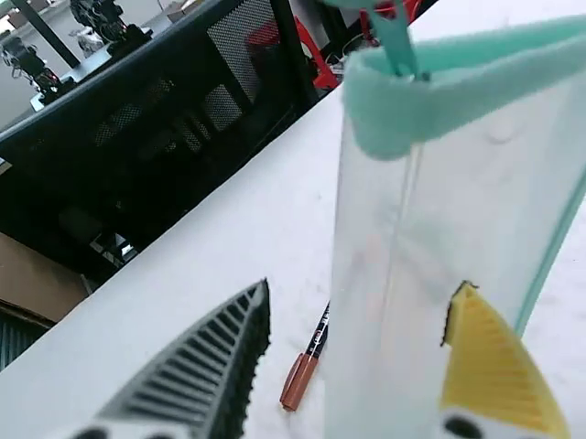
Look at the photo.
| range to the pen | 30.3 centimetres. |
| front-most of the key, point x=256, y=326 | Not in view. |
